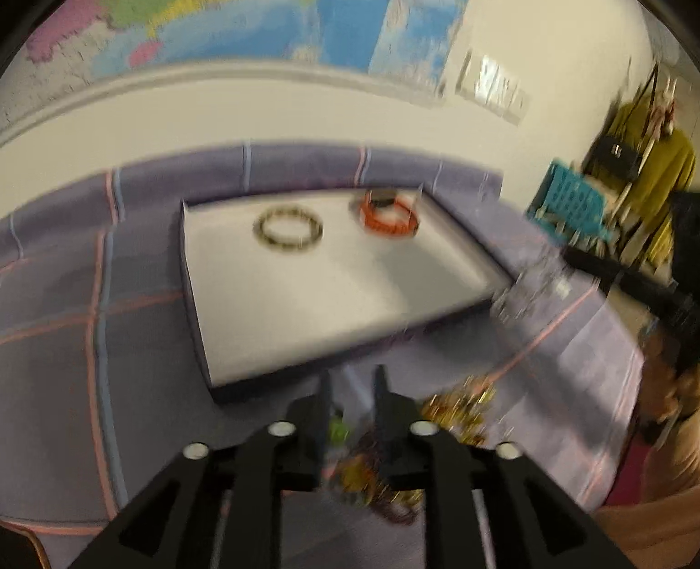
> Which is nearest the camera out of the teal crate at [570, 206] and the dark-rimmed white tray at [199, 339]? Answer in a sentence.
Of the teal crate at [570, 206] and the dark-rimmed white tray at [199, 339], the lower depth value goes to the dark-rimmed white tray.
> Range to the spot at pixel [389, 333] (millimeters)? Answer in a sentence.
Measured from the camera, the spot at pixel [389, 333] is 172 millimeters away.
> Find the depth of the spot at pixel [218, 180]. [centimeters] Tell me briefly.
The depth of the spot at pixel [218, 180] is 29.6 centimeters.
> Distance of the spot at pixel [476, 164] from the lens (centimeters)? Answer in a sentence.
From the lens, the spot at pixel [476, 164] is about 53.9 centimeters away.
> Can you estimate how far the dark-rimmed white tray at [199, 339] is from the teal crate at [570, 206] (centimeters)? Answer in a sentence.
The distance separating the teal crate at [570, 206] and the dark-rimmed white tray at [199, 339] is roughly 102.5 centimeters.
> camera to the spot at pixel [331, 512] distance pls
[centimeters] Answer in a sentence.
The camera sees the spot at pixel [331, 512] at a depth of 11.3 centimeters.
